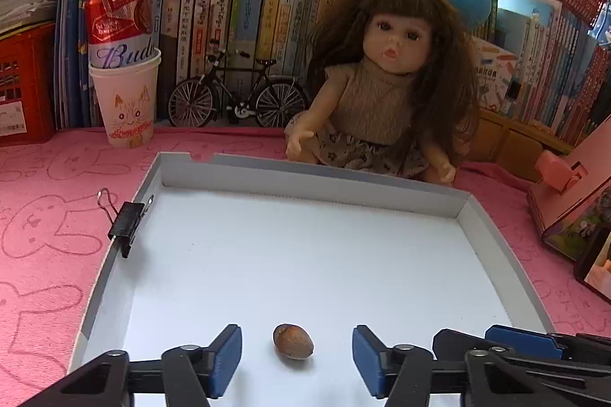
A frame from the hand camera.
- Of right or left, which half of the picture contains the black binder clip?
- left
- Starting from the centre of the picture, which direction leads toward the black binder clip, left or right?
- left
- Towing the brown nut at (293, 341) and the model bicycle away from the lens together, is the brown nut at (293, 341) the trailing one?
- yes
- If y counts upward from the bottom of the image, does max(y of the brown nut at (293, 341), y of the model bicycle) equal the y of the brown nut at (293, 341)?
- no
